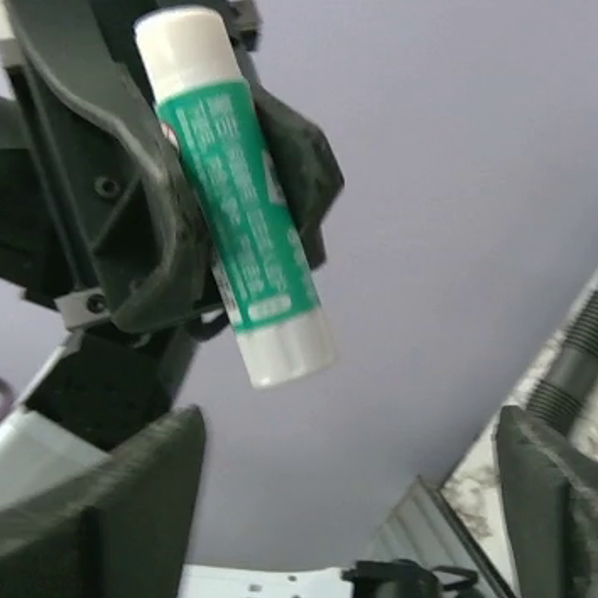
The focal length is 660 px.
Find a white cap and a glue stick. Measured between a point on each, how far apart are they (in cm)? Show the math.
White cap: pixel (186, 49), depth ≈ 12.2 cm
Glue stick: pixel (205, 105), depth ≈ 12.3 cm
Difference in the image plane ≈ 1.1 cm
Depth difference = 12.3 - 12.2 = 0.1 cm
Total distance = √(difference in the image plane² + depth difference²) = √(1.1² + 0.1²) = 1.1 cm
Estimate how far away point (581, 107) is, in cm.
71.3
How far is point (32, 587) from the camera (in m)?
0.073
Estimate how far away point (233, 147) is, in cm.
12.5
